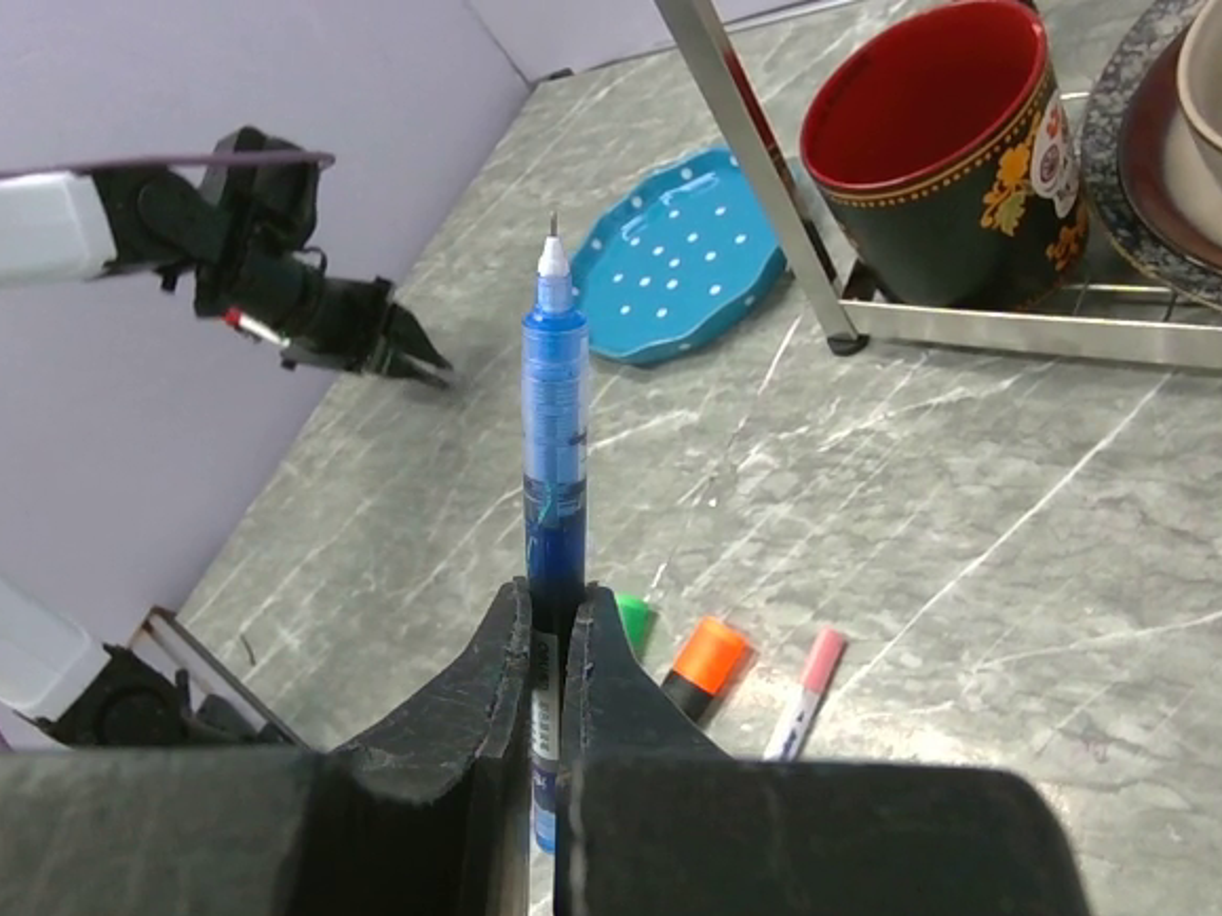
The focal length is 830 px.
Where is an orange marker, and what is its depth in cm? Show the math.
Position in the image: (714, 653)
Opposite edges: (680, 652), (727, 683)
Size in the image = √((727 − 680)² + (683 − 652)²) = 56 px
True size ≈ 2.8 cm
Depth = focal length × true size ÷ size in the image = 830 × 2.8 ÷ 56 = 41.5 cm
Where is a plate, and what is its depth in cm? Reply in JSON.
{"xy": [682, 258], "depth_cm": 60.4}
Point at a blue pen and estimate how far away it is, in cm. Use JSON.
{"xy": [556, 357], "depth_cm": 11.2}
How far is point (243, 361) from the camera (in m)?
0.82
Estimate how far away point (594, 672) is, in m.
0.10
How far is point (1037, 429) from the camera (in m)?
0.39
